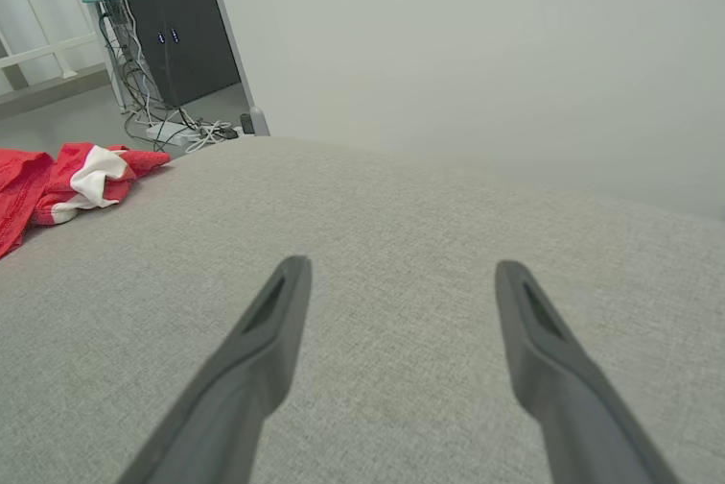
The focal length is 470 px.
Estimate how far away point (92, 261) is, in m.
0.360
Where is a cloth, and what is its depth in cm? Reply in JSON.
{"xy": [15, 190], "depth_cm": 42.8}
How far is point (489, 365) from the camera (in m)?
0.224
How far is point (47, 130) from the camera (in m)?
2.057
